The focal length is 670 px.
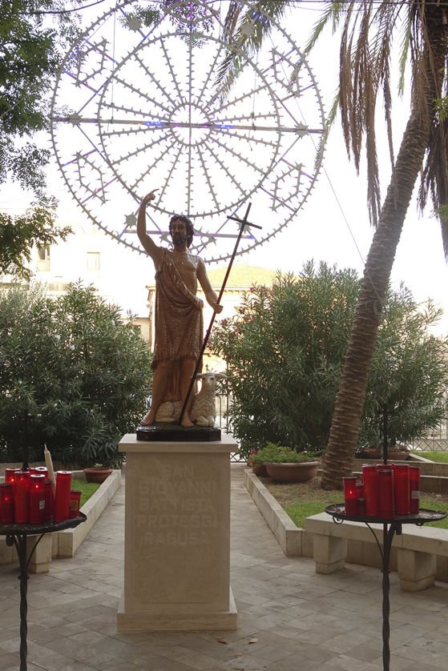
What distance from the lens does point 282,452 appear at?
1200 centimetres

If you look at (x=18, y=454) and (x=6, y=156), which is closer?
(x=6, y=156)

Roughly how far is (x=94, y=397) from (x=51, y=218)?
4.83m

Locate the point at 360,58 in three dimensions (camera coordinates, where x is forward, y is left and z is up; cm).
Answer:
(1041, -205, 419)

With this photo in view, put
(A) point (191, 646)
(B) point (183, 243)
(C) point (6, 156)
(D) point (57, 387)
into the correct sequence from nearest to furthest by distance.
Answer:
(A) point (191, 646), (B) point (183, 243), (C) point (6, 156), (D) point (57, 387)

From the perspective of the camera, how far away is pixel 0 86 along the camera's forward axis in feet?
27.1

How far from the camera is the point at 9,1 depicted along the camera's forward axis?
21.7 feet

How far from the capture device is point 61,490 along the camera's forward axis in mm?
3692

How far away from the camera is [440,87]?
10.3 metres

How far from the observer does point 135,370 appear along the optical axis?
14025 mm

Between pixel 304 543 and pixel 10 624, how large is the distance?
11.5 ft

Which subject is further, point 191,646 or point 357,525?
point 357,525

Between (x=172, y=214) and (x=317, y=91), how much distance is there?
1435mm

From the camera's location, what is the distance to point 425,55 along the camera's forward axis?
402 inches

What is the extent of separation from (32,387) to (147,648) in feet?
28.4

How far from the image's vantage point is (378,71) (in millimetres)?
10537

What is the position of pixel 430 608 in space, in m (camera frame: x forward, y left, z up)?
(5.67, -1.75, -2.32)

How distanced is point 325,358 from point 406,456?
8.22ft

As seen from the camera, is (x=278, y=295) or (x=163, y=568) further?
(x=278, y=295)

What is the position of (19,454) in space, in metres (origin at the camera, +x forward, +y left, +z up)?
(13.00, 4.05, -2.36)

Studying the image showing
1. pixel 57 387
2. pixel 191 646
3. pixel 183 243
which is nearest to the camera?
pixel 191 646

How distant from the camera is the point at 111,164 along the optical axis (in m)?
4.98

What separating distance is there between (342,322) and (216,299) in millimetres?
7779
